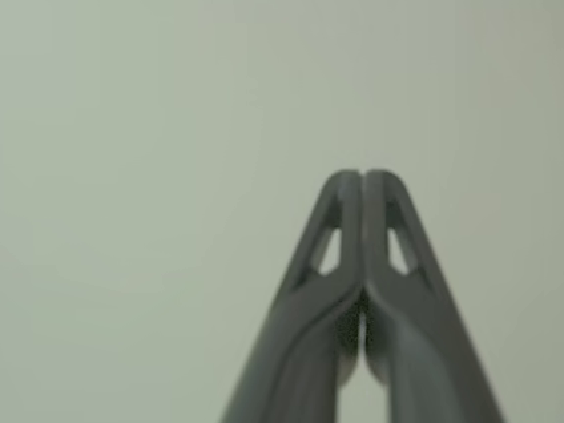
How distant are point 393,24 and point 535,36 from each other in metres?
0.149

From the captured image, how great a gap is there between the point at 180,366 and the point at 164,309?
0.311 feet

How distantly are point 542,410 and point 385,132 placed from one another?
493 mm

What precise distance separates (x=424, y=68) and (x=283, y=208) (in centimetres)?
22.6

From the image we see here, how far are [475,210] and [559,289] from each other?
6.60 inches

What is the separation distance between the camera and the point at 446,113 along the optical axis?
2.228 feet

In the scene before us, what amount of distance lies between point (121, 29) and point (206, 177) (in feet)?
0.593

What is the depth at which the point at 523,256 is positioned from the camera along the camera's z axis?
769 mm

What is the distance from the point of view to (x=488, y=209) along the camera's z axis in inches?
29.04

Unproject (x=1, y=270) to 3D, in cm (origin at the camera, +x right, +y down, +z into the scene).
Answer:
(-32.8, 6.8, 82.0)

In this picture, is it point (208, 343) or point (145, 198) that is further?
point (208, 343)

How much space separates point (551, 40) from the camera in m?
0.631

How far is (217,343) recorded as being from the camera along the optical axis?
863mm

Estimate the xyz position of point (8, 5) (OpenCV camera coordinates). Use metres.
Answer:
(-0.266, -0.202, 0.654)

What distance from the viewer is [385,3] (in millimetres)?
623

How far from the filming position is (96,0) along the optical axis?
644 millimetres

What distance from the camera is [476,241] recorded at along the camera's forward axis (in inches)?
29.93

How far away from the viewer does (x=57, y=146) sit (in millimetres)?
731

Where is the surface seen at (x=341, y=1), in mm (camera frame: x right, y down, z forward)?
(57, -208, 626)
